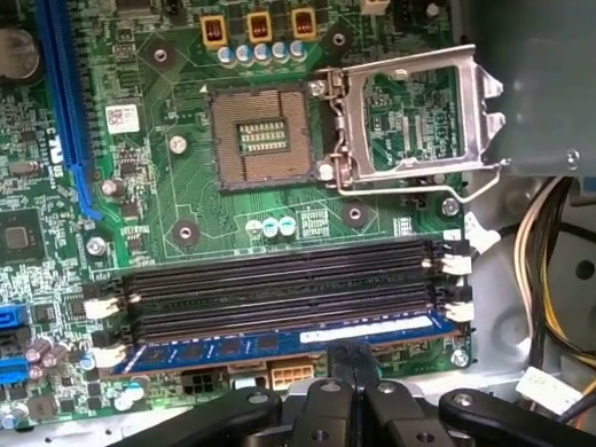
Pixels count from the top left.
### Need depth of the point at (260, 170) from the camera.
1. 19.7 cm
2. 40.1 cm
1

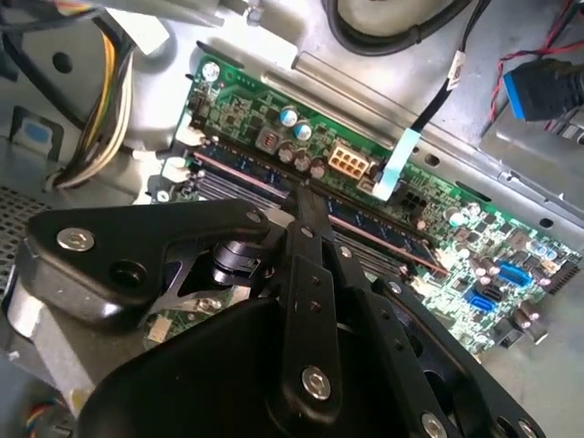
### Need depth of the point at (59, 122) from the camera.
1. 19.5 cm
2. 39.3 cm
1

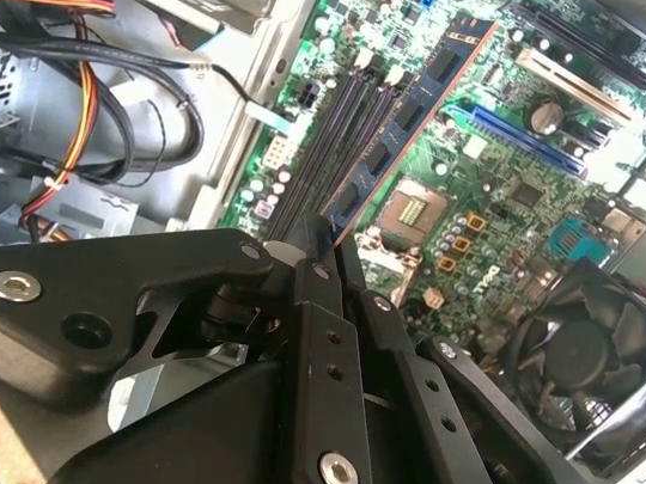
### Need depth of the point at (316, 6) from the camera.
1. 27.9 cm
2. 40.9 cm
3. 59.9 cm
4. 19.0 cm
1

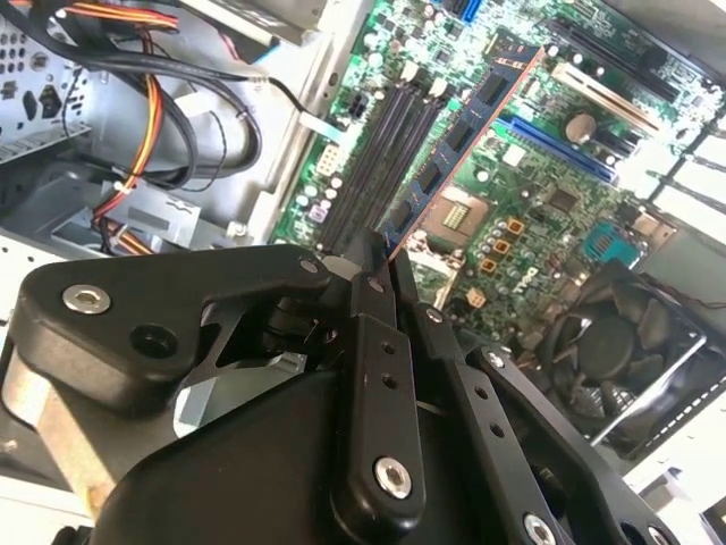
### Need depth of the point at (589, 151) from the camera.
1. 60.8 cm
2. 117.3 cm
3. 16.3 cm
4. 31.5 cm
4

